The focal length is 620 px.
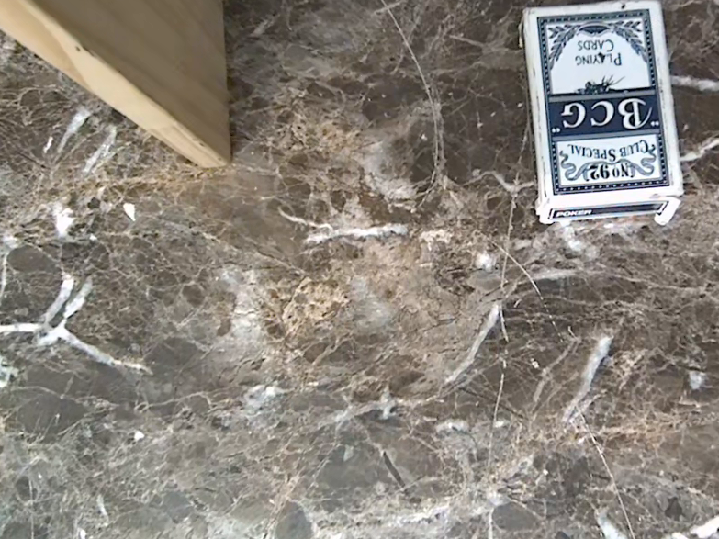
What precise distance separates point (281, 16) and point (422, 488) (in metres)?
0.22

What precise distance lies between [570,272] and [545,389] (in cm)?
5.3

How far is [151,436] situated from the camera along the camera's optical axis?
0.30 m

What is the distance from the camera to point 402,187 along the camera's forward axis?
0.30 meters

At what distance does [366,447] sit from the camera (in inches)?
11.31

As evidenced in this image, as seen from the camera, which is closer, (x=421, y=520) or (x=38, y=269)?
(x=421, y=520)

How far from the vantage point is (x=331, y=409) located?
0.29 metres

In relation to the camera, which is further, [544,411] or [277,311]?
[277,311]

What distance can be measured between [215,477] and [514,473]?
0.14 m

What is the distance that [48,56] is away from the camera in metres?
0.19

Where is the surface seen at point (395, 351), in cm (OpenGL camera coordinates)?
(1.9, -3.5, -29.0)

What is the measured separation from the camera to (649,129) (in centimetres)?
26.4

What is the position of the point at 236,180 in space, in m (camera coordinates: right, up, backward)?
(-0.056, 0.040, -0.308)

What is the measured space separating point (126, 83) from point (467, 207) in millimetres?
153

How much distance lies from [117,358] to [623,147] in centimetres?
24.9

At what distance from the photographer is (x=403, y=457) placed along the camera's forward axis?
0.933ft

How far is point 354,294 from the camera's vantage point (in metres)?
0.29

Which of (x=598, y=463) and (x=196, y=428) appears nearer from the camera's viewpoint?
(x=598, y=463)

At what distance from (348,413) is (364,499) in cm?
3.6

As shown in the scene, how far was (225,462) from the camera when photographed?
0.970ft

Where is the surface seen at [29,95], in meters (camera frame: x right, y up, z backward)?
(-0.155, 0.080, -0.326)
